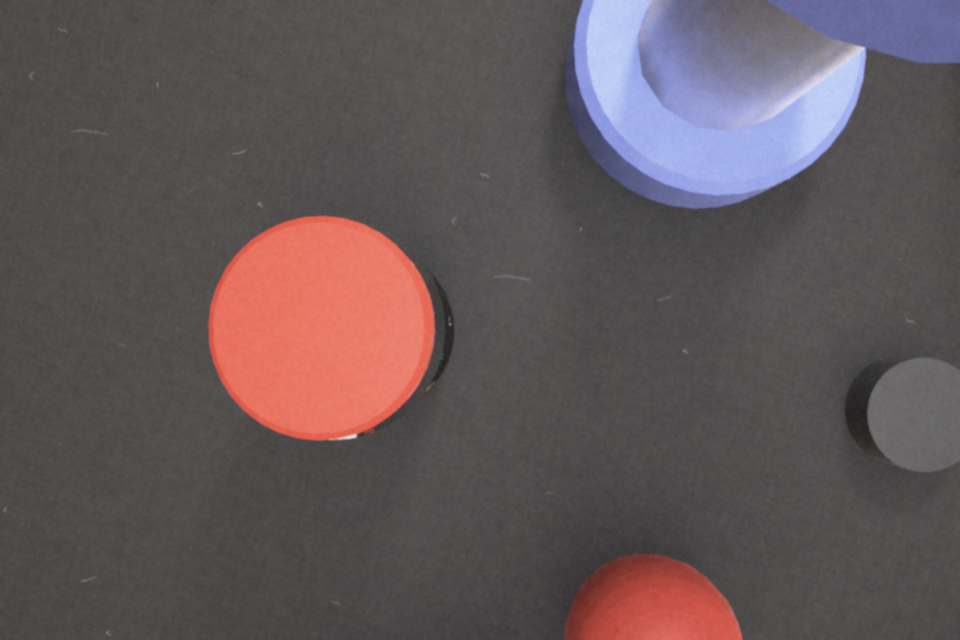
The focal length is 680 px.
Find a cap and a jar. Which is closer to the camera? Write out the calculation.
Cap: pixel (907, 412), depth ≈ 26.7 cm
Jar: pixel (329, 328), depth ≈ 18.6 cm
Compare the depths: 18.6 < 26.7
Closer to the camera: jar
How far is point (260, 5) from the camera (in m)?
0.289
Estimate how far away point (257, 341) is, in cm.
18.6
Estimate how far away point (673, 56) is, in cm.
22.3
